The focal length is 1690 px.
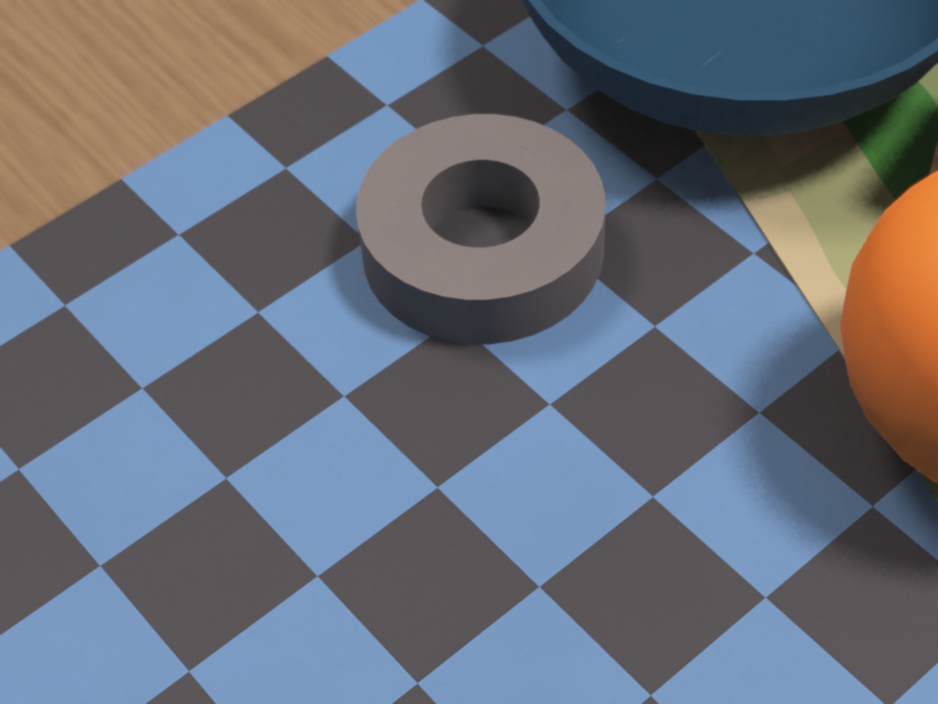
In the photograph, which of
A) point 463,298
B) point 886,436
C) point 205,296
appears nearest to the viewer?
point 886,436

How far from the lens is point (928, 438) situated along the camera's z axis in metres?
0.378

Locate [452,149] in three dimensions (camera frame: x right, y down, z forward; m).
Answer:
(-0.004, -0.056, 0.467)

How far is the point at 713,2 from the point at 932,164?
97 millimetres

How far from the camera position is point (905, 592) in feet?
1.313

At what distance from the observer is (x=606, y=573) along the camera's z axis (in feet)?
1.333

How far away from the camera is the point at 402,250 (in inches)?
17.54

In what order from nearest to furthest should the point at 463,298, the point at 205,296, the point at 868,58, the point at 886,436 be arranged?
the point at 886,436 → the point at 463,298 → the point at 205,296 → the point at 868,58

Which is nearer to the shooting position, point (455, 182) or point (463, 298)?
point (463, 298)

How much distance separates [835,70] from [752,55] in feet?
0.081

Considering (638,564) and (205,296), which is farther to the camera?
(205,296)

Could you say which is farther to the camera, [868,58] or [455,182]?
[868,58]

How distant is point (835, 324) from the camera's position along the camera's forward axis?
0.448m

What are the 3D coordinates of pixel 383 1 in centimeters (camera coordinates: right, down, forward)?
(-9.6, -39.5, 190.3)

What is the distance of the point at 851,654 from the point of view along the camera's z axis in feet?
1.283

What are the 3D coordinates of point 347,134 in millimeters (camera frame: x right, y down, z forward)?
(-36, -64, 499)

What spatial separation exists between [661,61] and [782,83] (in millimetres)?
36

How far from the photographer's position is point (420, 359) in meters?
0.448

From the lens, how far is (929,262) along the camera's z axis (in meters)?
0.371

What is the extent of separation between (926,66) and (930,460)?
0.411ft

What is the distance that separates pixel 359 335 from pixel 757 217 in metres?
0.116

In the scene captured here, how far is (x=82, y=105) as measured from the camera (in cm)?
182.0

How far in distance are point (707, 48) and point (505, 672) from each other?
212 mm
